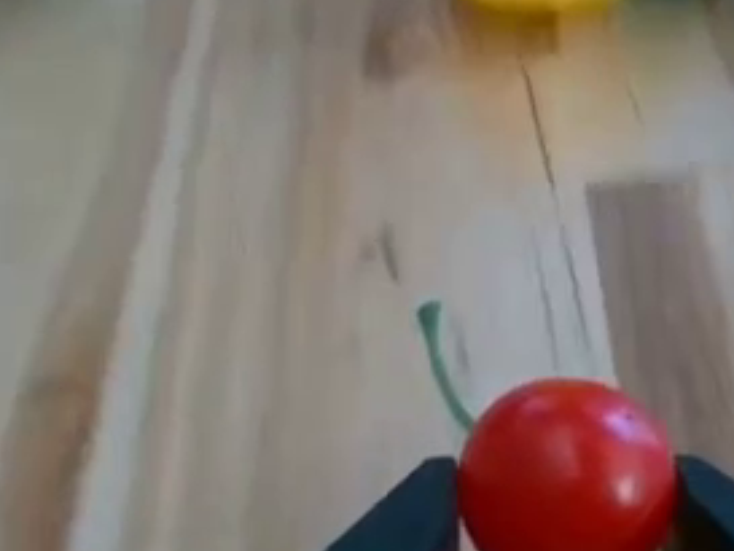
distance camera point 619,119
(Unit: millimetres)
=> Roughly 169mm from the viewpoint.
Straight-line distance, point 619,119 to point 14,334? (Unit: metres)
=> ~0.122m
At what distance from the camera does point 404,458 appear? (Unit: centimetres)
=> Looks like 13.4cm.
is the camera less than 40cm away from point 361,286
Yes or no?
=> yes
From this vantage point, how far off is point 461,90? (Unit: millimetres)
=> The camera is 186mm from point 461,90.
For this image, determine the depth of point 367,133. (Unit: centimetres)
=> 18.4cm.
